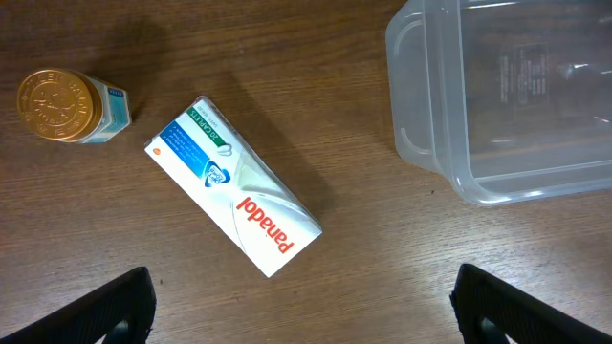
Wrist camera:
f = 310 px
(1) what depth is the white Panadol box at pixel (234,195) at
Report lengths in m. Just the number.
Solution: 0.204
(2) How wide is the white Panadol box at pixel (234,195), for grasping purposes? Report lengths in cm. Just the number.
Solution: 5.0
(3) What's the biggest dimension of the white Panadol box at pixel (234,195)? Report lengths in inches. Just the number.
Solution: 4.7
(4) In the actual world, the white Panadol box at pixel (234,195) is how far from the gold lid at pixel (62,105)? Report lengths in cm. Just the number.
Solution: 10.5
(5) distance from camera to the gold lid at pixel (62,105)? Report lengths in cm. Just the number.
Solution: 16.5
